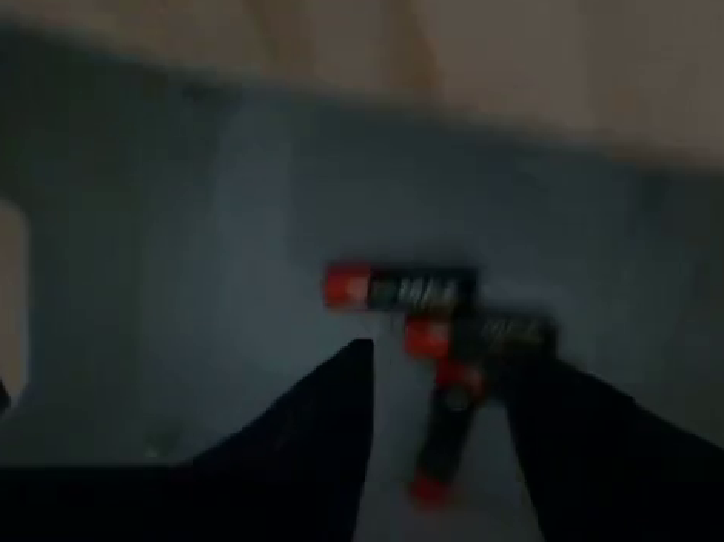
- How wide should I open the fingers to get around the Duracell battery @ x=364, y=288?
- 1.4 cm.
- I'd like the real length of the Duracell battery @ x=364, y=288, please.
a: 7.2 cm
b: 5.0 cm
- b
- How far is the Duracell battery @ x=364, y=288 from where the picture was taken?
a: 11.6 cm
b: 16.6 cm
c: 8.2 cm
d: 5.7 cm
- b
